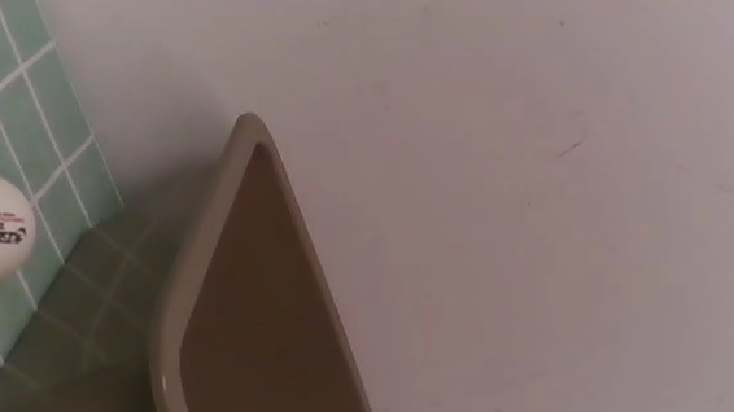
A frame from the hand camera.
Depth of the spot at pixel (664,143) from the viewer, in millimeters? Estimated at 557 millimeters.
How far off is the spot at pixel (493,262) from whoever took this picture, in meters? The camera is 0.598 meters from the spot at pixel (493,262).
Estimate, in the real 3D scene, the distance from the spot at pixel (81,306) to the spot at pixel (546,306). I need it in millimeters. Close to 243 millimeters.
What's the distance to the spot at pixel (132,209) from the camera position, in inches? 22.2 inches from the camera.
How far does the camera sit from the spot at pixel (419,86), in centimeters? Roughly 56.3 centimeters from the viewpoint.
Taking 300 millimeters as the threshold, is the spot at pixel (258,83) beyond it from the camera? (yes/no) yes
